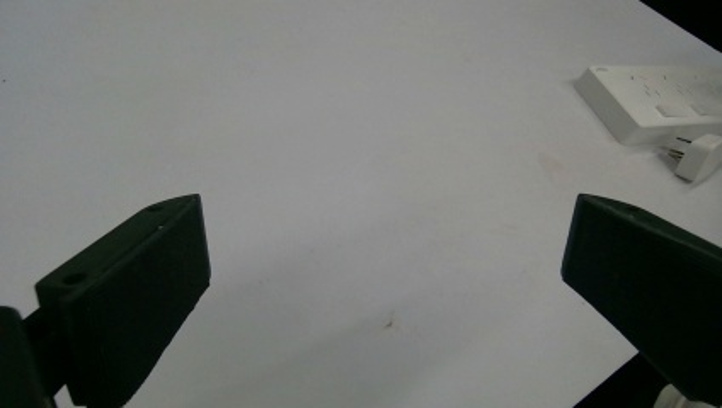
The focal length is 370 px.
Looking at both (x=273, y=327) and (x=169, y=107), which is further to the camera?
(x=169, y=107)

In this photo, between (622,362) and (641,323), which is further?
(622,362)

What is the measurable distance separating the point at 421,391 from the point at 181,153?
0.672 ft

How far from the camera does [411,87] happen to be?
1.077 feet

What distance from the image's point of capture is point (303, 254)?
219mm

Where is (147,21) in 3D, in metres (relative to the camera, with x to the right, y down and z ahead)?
(-0.182, -0.156, 0.312)

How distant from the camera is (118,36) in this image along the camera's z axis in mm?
294

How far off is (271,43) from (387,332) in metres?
0.265

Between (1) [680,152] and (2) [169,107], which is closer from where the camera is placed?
(2) [169,107]

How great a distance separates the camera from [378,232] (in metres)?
0.237

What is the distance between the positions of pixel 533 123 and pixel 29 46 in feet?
1.336

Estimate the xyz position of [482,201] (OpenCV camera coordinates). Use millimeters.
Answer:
(88, -2, 268)

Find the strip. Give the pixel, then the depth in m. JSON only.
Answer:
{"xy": [647, 102], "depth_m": 0.345}

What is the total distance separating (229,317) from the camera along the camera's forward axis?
0.627ft

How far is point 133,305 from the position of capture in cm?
6.6

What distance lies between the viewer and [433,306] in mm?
215

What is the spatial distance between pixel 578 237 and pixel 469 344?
0.138m

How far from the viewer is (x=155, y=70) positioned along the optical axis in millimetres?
281
